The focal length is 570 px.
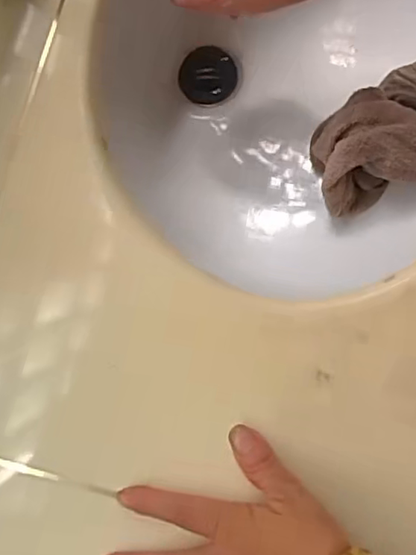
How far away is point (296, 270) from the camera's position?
49.7cm

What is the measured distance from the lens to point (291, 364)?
385mm

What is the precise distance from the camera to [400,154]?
17.03 inches

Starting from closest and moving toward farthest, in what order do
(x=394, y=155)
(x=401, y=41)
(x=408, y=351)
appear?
(x=408, y=351), (x=394, y=155), (x=401, y=41)

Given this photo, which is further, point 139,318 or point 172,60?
point 172,60

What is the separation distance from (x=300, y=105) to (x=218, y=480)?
355 millimetres

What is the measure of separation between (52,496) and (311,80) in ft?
1.377

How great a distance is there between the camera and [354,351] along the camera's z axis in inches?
14.76

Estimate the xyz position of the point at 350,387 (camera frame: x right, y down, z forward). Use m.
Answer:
(0.092, 0.066, 0.378)

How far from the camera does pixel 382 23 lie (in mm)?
528

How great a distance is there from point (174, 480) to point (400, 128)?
29.5cm

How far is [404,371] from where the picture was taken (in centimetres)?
37.5

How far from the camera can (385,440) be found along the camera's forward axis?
1.236 ft

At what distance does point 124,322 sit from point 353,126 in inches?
9.21

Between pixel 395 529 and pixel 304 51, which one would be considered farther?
pixel 304 51

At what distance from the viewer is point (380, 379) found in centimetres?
37.4

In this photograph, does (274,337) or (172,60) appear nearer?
(274,337)

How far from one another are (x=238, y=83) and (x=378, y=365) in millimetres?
332

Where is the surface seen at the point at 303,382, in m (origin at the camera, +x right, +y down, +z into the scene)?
(0.064, 0.064, 0.385)

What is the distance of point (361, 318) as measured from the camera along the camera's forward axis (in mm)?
375

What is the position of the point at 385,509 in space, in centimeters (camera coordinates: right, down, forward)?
(11.2, 13.8, 38.2)

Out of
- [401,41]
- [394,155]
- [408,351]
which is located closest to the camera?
[408,351]

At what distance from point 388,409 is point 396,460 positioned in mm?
30
